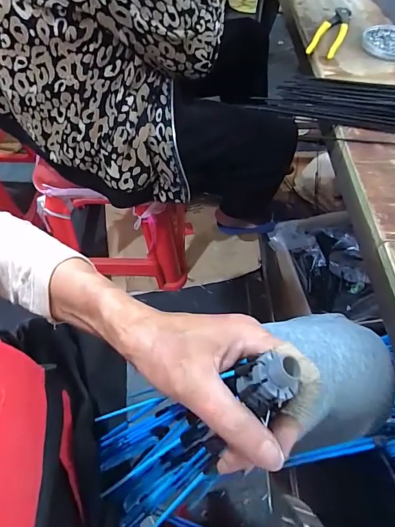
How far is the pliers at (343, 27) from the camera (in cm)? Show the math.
Edges: (338, 7), (310, 56)
True size across the line of sight ≈ 9.7 cm
Size in the image = √((338 − 310)² + (56 − 7)²) = 56 px
Focal length ≈ 360 px
Depth = focal length × true size / size in the image = 360 × 9.7 / 56 = 62.4 cm
